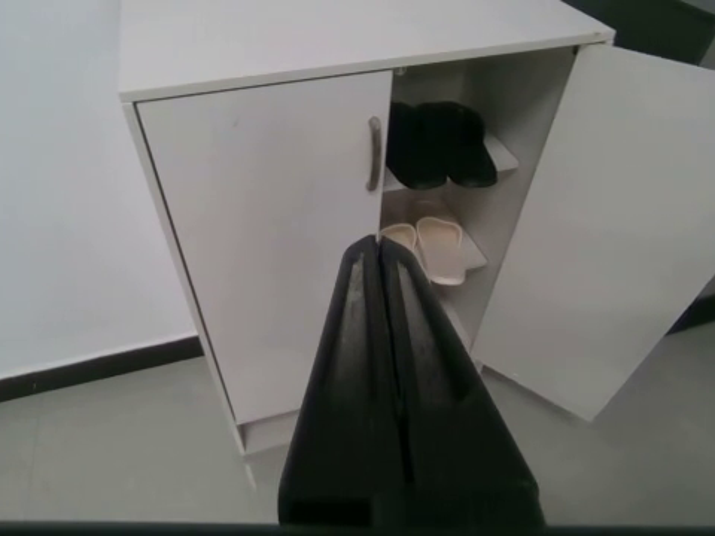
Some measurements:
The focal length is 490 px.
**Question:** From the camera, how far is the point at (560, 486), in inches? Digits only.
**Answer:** 41.3

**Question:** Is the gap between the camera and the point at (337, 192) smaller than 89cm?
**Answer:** Yep.

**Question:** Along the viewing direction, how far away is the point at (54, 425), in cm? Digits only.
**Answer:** 104.6

